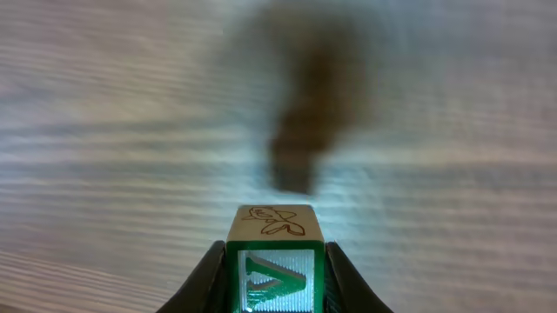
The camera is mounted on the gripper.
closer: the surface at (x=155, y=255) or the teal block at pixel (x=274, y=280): teal block at pixel (x=274, y=280)
